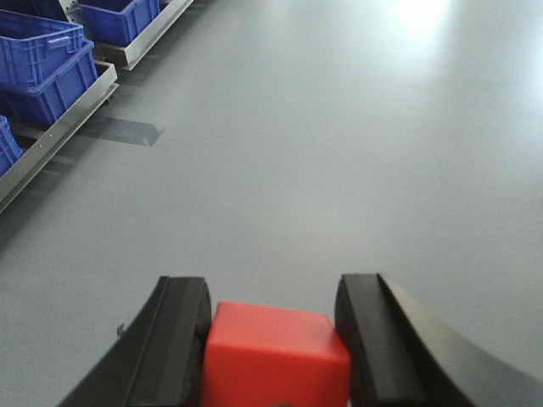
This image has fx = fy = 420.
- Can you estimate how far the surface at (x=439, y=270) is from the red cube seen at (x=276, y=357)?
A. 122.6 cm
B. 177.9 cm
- A. 122.6 cm
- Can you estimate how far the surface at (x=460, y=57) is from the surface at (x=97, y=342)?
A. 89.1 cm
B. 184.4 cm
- B. 184.4 cm
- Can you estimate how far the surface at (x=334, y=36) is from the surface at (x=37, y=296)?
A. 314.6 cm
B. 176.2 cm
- B. 176.2 cm
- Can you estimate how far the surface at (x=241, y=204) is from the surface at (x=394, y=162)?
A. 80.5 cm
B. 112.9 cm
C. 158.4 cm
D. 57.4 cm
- D. 57.4 cm
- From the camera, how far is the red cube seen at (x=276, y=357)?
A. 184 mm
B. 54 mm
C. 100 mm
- C. 100 mm
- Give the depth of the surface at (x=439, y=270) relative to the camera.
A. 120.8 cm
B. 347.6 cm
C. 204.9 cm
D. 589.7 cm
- A. 120.8 cm
